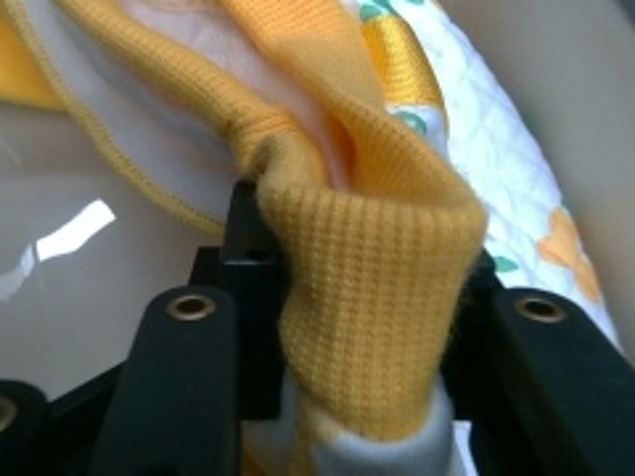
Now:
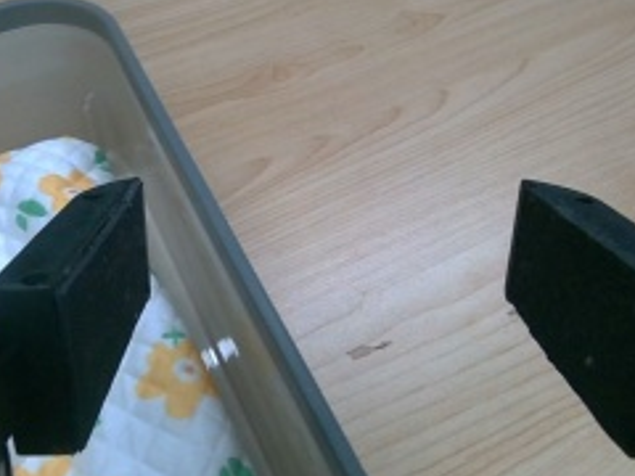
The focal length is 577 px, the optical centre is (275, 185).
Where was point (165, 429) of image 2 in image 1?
hidden
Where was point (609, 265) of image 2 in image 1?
on the gripper
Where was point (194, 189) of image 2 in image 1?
out of view
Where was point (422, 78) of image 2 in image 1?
out of view
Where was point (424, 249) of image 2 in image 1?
out of view
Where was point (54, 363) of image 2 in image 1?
on the gripper
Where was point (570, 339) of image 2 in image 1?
on the gripper
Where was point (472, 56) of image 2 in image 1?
out of view
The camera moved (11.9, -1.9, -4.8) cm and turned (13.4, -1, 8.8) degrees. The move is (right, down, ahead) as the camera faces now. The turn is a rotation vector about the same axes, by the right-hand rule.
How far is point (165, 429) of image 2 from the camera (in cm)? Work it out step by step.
In image 1: hidden, so can't triangulate
Estimated depth ≈ 18.5 cm
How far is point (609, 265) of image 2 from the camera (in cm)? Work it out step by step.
In image 1: it moves with the camera, so can't triangulate
Estimated depth ≈ 7.5 cm
